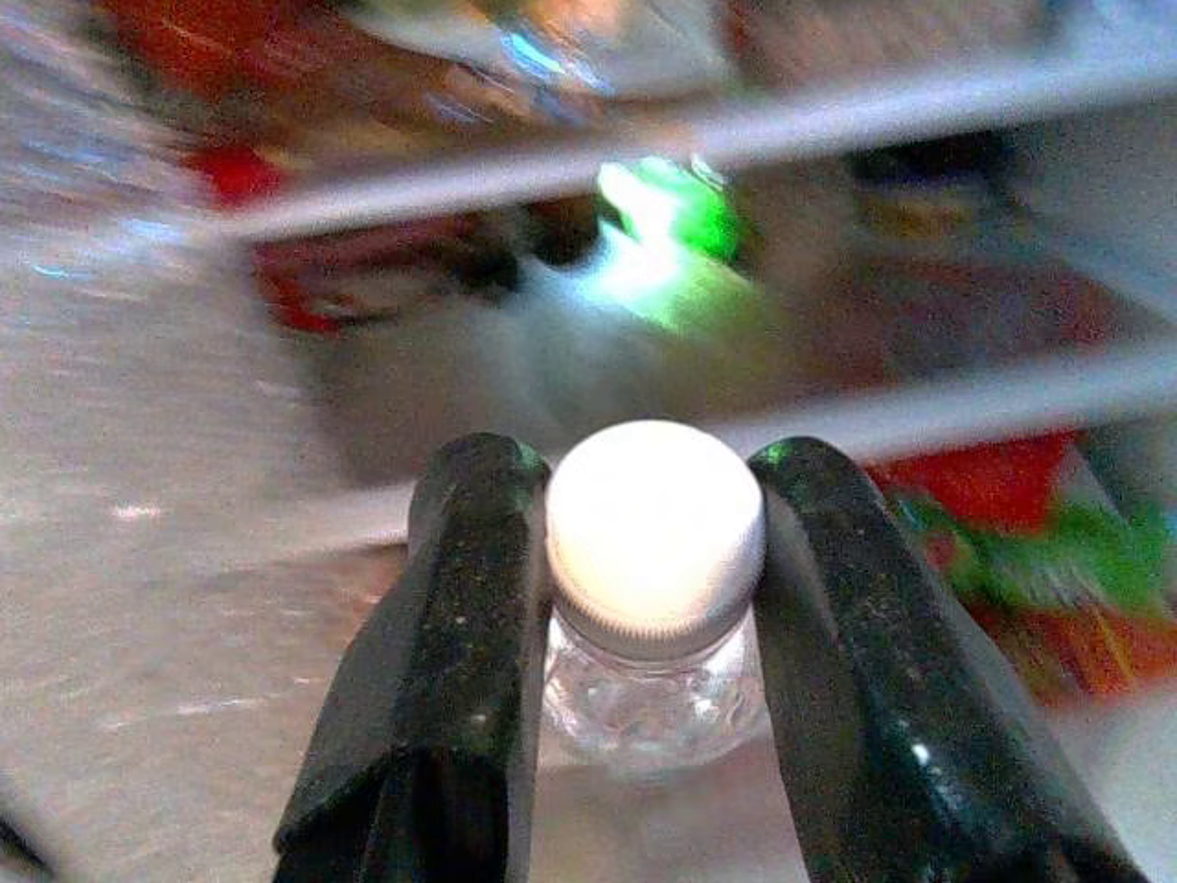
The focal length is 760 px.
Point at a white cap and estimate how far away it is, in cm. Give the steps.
Pixel: (655, 519)
Endpoints: (655, 422), (655, 659)
Apparent span = 659 - 422 = 237 px
True span ≈ 2.7 cm
Depth = focal length * true span / apparent span = 760 * 2.7 / 237 = 8.7 cm
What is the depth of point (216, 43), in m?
0.243
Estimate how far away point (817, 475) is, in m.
0.083
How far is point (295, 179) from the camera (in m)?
0.244
